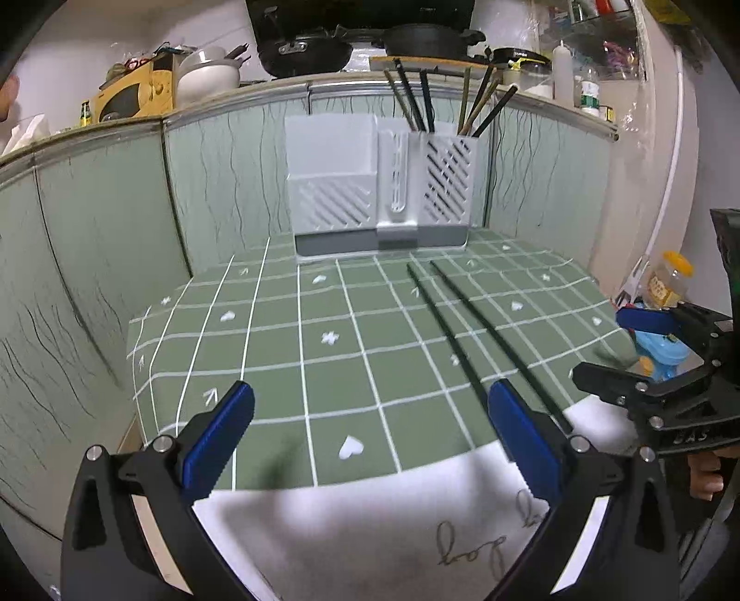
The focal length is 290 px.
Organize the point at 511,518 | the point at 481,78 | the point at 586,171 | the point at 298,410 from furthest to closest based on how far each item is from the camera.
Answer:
the point at 481,78 → the point at 586,171 → the point at 298,410 → the point at 511,518

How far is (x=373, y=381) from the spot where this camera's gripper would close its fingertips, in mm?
71

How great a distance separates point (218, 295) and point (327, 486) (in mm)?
243

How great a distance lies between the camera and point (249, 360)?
8.35 inches

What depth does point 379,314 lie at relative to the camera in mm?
262

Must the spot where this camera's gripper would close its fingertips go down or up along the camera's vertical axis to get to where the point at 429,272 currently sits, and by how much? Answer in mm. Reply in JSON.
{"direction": "up", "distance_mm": 75}

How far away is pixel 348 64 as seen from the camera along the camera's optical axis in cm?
88.0

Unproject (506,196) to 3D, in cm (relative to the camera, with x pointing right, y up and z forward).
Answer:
(35.6, 28.8, 64.4)

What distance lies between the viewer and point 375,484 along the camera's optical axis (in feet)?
0.443

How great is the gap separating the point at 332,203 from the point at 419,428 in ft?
0.846

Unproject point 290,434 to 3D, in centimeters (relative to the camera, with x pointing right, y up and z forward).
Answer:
(-5.0, -8.0, 16.1)

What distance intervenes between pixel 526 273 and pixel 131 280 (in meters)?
0.836

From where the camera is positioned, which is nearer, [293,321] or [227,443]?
[227,443]

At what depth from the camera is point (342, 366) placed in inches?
8.27

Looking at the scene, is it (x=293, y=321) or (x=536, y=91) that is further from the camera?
(x=536, y=91)

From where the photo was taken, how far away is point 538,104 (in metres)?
0.492

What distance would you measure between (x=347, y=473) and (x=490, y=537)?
0.291 ft

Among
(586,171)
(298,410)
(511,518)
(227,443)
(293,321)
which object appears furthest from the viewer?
(586,171)

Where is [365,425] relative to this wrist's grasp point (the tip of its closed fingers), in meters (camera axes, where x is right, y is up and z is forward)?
(-0.002, -0.041, 0.039)

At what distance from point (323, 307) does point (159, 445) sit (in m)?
0.218

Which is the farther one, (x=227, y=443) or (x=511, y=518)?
(x=511, y=518)

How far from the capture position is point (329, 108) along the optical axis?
55.2cm

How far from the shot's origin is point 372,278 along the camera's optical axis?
1.042 ft

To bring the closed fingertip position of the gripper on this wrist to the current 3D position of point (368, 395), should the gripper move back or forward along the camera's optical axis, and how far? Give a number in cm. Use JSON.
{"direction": "forward", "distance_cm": 5.9}

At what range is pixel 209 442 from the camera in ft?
0.230

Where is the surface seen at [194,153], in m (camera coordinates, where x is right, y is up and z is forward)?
(-0.480, 0.420, 0.589)

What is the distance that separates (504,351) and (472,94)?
63.6 cm
